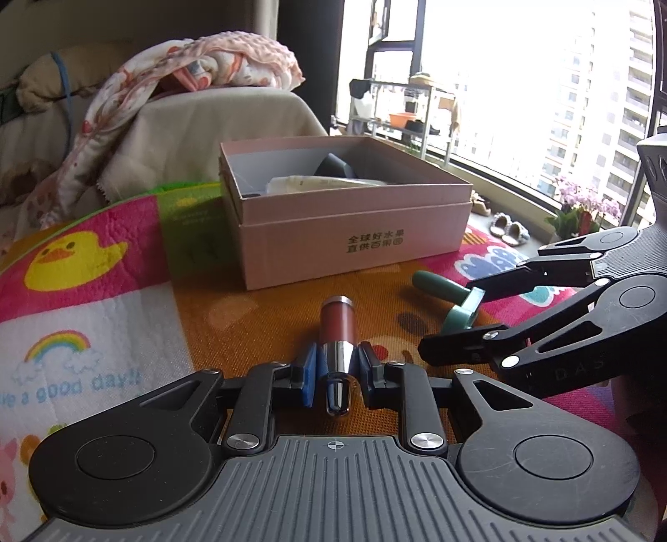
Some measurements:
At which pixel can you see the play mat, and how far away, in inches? (104, 292), 7.6 inches
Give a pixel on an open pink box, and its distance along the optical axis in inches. (346, 233), 8.6 inches
